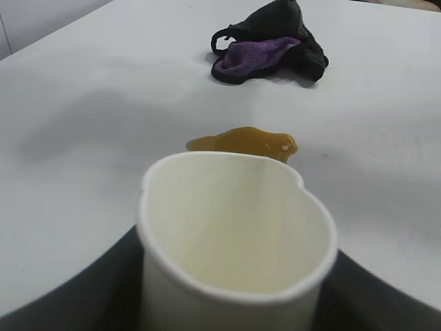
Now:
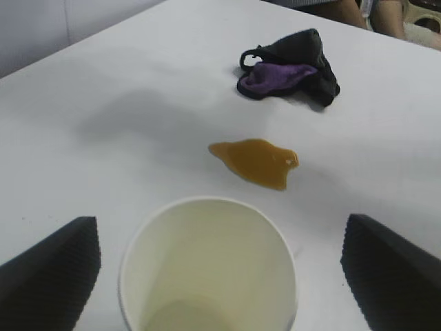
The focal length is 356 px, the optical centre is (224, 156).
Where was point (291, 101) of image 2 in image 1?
[275, 80]
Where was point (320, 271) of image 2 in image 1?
hidden
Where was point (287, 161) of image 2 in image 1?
[284, 147]
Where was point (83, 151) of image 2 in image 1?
[30, 171]
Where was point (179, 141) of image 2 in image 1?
[151, 142]
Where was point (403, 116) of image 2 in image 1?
[402, 79]
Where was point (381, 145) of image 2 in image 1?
[386, 114]
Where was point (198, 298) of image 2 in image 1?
out of view
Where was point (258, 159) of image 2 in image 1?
[248, 150]
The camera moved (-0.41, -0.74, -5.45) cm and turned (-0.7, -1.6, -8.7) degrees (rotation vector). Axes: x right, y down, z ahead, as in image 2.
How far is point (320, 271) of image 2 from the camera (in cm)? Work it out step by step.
Same point in image 1: hidden, so can't triangulate
Depth by eye ≈ 23.9 cm
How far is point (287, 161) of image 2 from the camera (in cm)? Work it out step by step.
Same point in image 1: (284, 147)
Lens distortion: small
With the camera's turn undone = (284, 147) rotated by (0.7, 1.6, 8.7) degrees = (295, 153)
Parallax in x = 295 - 287 = 8 px, too small to triangulate
Depth by eye ≈ 32.4 cm
